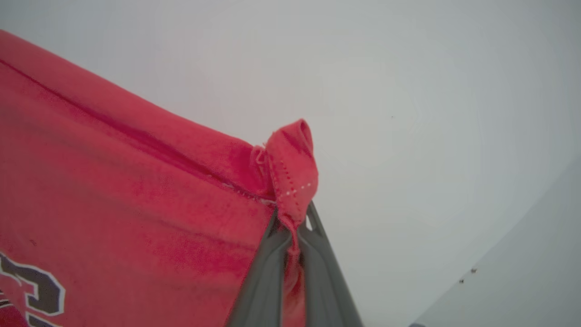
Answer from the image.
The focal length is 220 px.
Prompt: For the log: distance between pixel (265, 68) and pixel (261, 95)? [m] Digits only.
Response: 0.045

Prompt: So how far away from us is pixel (262, 64) in this picture? [m] Digits only.
Response: 0.367

Prompt: I want to know how far pixel (265, 68) is from the camera. [m] Digits only.
Response: 0.368

Prompt: From where this photo was taken, how far away is pixel (261, 95)? [m] Digits only.
Response: 0.372

